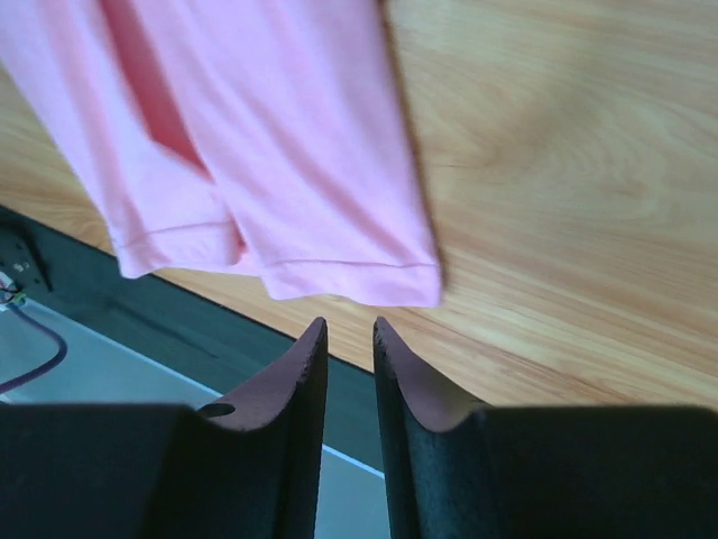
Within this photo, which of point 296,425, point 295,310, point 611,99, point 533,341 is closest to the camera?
point 296,425

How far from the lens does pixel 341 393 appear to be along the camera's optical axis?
306mm

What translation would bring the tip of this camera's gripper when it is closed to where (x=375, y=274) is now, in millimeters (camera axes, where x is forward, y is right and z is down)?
(64, 11, -17)

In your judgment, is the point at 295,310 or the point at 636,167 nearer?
the point at 636,167

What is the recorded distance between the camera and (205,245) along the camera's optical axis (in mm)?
252

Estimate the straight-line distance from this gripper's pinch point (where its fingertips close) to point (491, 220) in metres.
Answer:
0.076

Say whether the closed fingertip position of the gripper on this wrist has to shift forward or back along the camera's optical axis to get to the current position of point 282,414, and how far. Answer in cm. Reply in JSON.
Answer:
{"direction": "back", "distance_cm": 8.0}

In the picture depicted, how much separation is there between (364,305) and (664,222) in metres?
0.144

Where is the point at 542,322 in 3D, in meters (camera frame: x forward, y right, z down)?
(0.202, 0.088, 0.026)

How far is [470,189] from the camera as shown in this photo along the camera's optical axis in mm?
174

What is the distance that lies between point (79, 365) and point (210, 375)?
0.736 ft

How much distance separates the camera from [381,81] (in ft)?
0.525

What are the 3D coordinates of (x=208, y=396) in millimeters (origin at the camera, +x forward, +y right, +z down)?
(395, -133, 118)

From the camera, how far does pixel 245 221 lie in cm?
22.5

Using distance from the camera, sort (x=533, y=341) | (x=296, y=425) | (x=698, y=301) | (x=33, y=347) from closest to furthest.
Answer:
1. (x=296, y=425)
2. (x=698, y=301)
3. (x=533, y=341)
4. (x=33, y=347)

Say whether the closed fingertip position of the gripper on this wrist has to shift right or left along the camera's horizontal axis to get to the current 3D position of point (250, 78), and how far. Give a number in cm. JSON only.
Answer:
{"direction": "left", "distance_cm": 4.2}

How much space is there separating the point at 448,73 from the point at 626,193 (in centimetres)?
7.6

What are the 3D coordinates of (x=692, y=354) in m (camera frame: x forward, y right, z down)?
(0.181, 0.143, 0.037)

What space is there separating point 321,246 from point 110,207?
141 mm

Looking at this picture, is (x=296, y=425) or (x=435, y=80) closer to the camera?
(x=296, y=425)

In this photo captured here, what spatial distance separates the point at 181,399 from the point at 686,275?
41.7 cm

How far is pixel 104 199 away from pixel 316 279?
5.68 inches

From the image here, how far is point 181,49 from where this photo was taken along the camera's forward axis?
0.604 feet

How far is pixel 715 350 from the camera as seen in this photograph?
176 mm

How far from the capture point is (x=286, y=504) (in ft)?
0.209

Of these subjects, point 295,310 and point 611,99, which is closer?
point 611,99

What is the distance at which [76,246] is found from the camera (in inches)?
12.81
